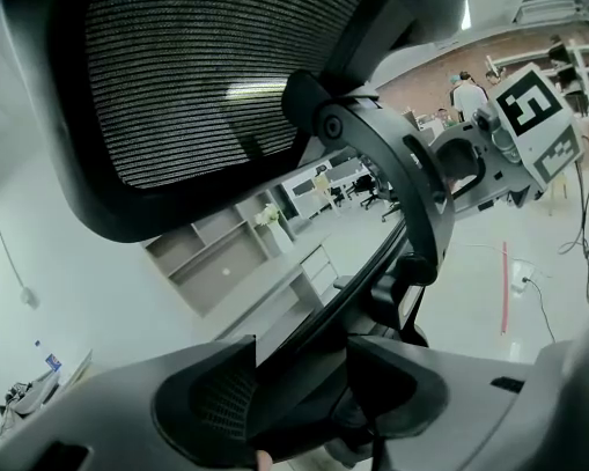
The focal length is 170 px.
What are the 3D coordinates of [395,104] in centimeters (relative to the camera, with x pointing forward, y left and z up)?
(390.5, -273.0, 375.8)

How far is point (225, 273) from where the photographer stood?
1180 millimetres

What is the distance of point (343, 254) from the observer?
2.20 metres

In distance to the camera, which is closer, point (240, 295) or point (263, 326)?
point (240, 295)

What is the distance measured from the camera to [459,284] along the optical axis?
39.78 inches

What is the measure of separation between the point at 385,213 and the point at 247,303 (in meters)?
2.47

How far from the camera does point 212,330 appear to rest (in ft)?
2.62

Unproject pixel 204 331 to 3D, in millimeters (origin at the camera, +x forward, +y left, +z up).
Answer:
(827, 509, -521)

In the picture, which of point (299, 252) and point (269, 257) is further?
point (269, 257)

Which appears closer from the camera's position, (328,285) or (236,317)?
(236,317)

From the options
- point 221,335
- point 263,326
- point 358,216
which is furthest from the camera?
point 358,216

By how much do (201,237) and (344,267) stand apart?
1.49 m

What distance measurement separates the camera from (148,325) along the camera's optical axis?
0.80 metres

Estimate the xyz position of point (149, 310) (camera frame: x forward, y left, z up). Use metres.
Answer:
(0.819, 0.869, -0.423)

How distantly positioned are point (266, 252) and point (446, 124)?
2.78 m

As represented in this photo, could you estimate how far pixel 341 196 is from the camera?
13.924 ft

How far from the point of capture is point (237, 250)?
1.23m

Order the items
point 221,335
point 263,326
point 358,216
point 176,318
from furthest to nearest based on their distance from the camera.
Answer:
point 358,216 > point 263,326 > point 176,318 > point 221,335

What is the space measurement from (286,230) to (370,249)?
1.16 m

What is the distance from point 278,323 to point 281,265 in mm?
514

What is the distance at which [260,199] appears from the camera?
1327 mm

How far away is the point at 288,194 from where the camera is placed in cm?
469.9

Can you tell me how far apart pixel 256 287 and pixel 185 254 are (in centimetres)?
52.2
